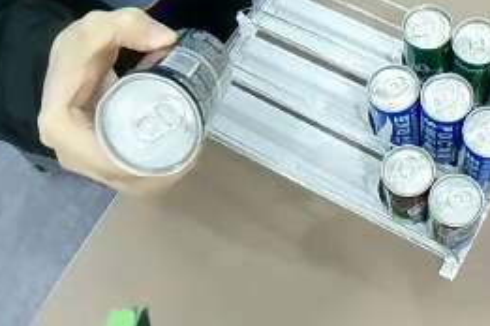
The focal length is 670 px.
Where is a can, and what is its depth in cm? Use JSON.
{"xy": [393, 90], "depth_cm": 65.0}
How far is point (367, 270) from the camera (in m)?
0.724
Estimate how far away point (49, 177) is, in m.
1.796
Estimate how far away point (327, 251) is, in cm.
73.7
